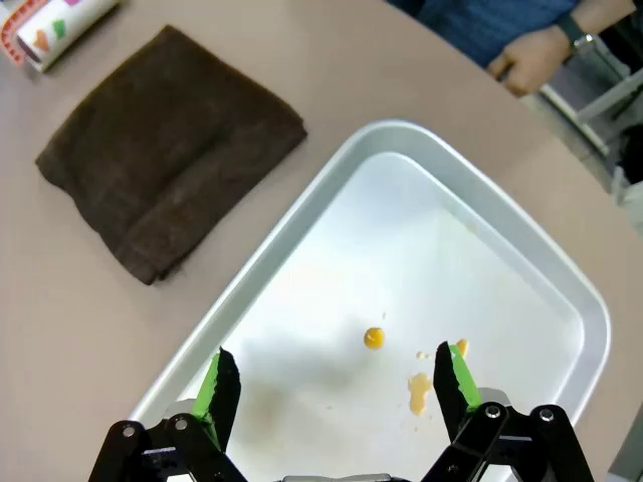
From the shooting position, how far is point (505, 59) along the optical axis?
438 mm

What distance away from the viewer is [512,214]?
26.6 centimetres

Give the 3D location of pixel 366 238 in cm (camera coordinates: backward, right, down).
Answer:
(-26.1, 3.2, -0.8)

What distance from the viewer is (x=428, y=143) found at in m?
0.26

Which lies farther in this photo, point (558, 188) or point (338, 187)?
point (558, 188)

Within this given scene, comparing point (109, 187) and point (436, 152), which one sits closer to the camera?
point (109, 187)

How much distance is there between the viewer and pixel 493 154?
0.962 ft

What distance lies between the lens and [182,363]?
0.21 metres

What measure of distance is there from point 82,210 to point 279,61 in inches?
7.75

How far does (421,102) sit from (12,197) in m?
0.36

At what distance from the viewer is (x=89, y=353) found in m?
0.22

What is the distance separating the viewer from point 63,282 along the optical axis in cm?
22.6

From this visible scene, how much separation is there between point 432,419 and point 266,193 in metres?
0.21

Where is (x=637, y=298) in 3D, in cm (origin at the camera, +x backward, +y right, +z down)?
(-29.5, 35.1, 5.5)

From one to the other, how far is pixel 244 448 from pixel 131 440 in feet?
0.55

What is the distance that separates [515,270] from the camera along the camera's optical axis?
10.83 inches

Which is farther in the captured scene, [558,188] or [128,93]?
[558,188]

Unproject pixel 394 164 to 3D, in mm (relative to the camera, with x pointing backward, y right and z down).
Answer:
(-273, 56, -65)

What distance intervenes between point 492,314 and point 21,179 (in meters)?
0.41

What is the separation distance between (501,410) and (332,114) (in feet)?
0.81

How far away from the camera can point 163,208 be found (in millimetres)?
234
